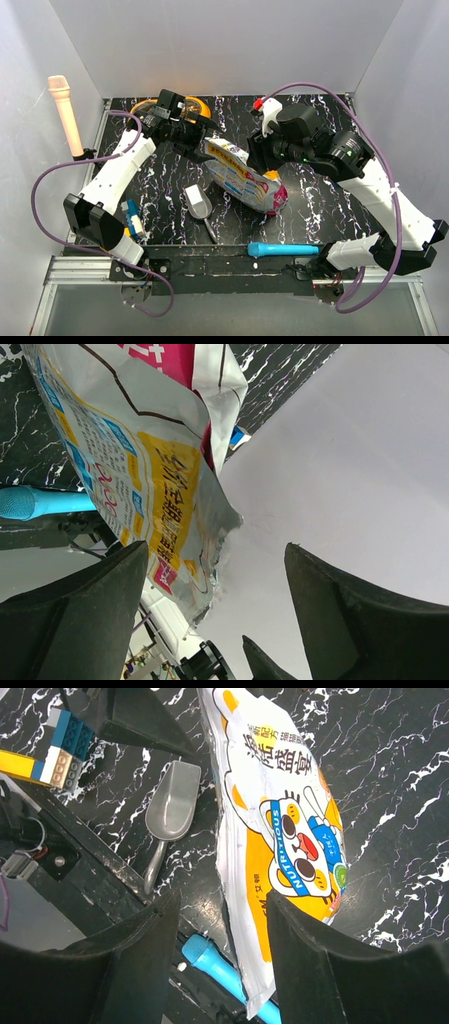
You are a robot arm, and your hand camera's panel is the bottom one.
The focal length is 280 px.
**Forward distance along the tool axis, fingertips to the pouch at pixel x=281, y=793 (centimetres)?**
It's 15.6cm.

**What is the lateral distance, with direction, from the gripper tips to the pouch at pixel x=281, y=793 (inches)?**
Maybe 2.3in right.

